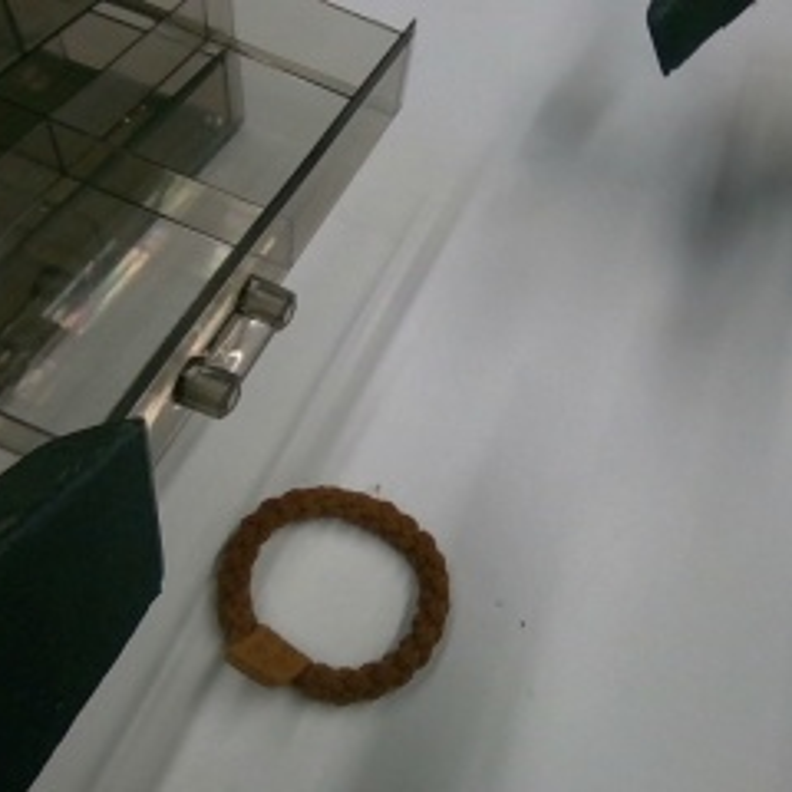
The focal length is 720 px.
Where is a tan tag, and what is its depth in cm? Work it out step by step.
Position in the image: (265, 655)
Edge pixels: (243, 641), (293, 678)
Apparent size = √((293 − 243)² + (678 − 641)²) = 62 px
Actual size ≈ 1.4 cm
Distance = focal length × actual size / apparent size = 720 × 1.4 / 62 = 16.3 cm
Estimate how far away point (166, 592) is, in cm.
17.1
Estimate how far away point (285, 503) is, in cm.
17.9
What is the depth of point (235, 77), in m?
0.233
